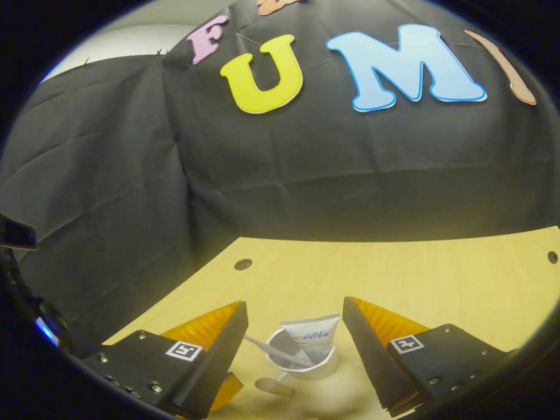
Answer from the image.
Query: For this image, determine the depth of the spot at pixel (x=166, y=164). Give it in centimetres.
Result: 86.4 cm
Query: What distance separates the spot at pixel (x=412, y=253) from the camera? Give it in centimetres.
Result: 35.8 cm
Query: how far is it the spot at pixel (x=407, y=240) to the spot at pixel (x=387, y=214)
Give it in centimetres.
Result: 10.3 cm
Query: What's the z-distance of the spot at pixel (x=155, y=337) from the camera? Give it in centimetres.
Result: 6.5 cm
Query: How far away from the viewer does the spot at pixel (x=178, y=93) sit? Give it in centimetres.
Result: 76.1 cm
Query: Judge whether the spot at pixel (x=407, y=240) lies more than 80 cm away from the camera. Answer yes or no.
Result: no
